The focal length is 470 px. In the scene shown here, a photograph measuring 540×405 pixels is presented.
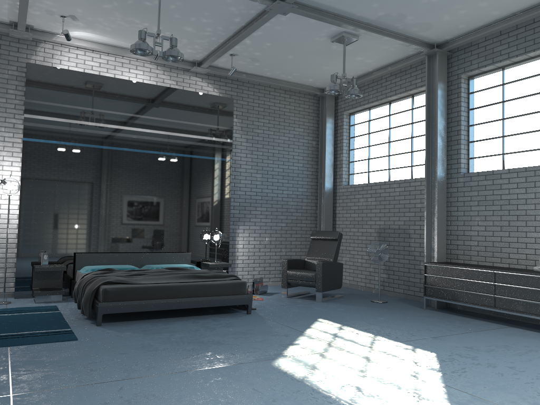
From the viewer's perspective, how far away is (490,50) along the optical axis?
21.8ft

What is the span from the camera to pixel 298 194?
9466 millimetres

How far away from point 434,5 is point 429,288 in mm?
3830

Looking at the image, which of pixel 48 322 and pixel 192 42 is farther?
pixel 192 42

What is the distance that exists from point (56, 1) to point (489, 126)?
6211mm

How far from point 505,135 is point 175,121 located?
5195 millimetres

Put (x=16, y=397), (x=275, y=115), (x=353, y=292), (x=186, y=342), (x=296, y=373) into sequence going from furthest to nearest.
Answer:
(x=275, y=115) > (x=353, y=292) > (x=186, y=342) > (x=296, y=373) > (x=16, y=397)

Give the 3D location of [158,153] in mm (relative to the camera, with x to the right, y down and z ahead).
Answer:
(-1888, -835, 7915)

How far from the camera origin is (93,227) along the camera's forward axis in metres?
7.36

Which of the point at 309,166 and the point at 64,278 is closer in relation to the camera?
the point at 64,278

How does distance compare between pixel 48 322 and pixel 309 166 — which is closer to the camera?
pixel 48 322

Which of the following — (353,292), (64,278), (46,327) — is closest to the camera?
(46,327)

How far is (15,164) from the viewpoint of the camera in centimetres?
698

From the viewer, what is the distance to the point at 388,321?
5.83 m

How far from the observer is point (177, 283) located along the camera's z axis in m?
5.71

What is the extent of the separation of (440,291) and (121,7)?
583cm

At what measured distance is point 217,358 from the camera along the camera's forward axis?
400 cm

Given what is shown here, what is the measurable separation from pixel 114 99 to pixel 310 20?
3.38 m

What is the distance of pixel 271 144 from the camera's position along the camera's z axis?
30.2ft

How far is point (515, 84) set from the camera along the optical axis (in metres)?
6.50

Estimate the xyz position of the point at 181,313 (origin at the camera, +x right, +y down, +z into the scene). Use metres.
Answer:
(-1.14, 1.43, 6.01)

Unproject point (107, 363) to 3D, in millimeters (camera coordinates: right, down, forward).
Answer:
(-1321, 1304, 3798)

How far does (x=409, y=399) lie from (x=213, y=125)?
6252mm
